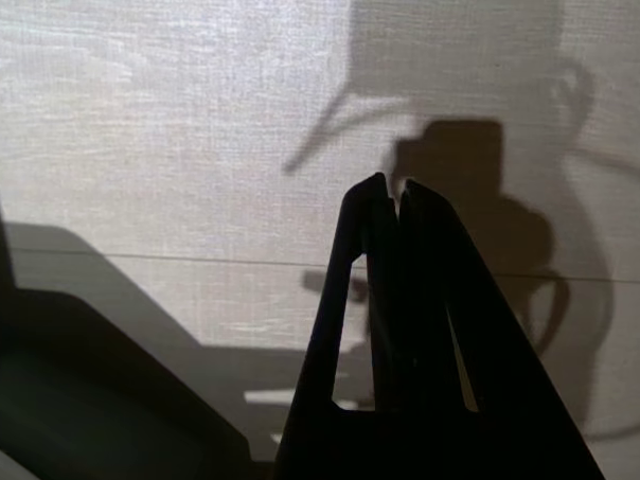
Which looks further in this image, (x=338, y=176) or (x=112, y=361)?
(x=112, y=361)

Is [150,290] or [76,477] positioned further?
[150,290]

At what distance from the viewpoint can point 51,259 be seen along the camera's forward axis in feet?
1.66

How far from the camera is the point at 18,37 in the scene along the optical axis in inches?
17.45

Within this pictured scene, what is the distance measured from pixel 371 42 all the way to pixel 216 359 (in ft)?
0.86

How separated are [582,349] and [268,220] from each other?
0.25 metres

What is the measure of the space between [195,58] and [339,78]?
9.4cm

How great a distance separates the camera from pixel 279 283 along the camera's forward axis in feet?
1.65

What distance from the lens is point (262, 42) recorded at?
0.44 meters

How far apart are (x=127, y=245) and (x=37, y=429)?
0.17 m

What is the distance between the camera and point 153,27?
0.44 meters

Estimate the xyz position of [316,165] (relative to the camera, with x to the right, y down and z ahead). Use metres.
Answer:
(-0.003, -0.051, 0.467)

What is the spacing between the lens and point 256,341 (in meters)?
0.52

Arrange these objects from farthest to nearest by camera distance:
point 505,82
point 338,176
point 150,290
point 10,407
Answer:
point 150,290 > point 338,176 > point 505,82 > point 10,407

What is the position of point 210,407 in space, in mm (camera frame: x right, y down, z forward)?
(-86, 131, 547)

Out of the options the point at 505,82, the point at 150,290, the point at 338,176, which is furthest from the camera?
the point at 150,290

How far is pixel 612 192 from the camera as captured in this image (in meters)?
0.46

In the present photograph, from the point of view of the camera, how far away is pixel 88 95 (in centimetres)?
45.6

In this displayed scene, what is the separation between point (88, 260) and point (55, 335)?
71 millimetres

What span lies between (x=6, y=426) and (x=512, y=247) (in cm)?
33.2

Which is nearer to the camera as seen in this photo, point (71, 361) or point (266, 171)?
point (266, 171)

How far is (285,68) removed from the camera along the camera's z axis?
0.44m

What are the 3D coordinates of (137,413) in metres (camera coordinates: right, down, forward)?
(-0.131, 0.125, 0.501)
